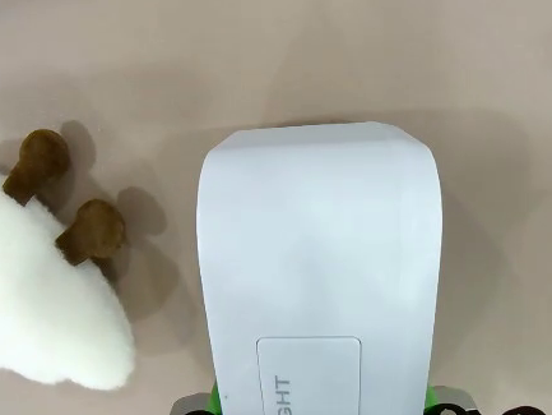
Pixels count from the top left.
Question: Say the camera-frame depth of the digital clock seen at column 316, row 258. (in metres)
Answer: 0.084 metres

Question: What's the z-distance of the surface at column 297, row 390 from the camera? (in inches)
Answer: 3.6 inches

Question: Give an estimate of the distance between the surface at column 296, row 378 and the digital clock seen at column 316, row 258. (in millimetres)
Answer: 27 millimetres

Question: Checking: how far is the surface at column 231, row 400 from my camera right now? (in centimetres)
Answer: 9.5 centimetres

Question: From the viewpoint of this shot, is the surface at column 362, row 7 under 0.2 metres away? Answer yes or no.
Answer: yes

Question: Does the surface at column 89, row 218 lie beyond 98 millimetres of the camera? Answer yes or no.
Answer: yes

